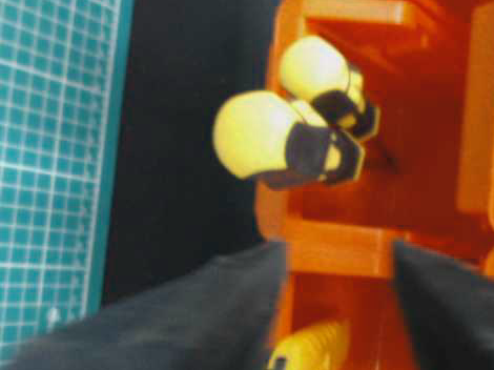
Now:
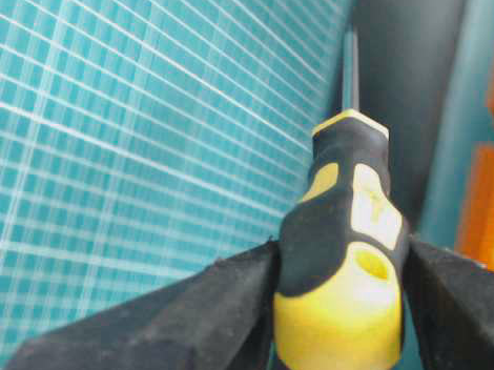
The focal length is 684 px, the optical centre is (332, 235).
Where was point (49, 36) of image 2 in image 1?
out of view
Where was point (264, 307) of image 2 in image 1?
on the gripper
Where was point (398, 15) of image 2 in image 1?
out of view
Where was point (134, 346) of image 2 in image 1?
on the gripper
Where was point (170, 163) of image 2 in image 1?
out of view
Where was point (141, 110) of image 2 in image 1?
out of view
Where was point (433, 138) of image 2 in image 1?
hidden
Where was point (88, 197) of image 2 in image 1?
out of view
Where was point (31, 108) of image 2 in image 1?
out of view
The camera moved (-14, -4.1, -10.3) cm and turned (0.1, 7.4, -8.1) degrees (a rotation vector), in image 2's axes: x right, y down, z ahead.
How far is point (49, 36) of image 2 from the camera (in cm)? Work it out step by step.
In image 1: out of view, so can't triangulate
Estimated depth ≈ 28.0 cm
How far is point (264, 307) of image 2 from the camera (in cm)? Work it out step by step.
In image 1: it moves with the camera, so can't triangulate
Estimated depth ≈ 11.0 cm
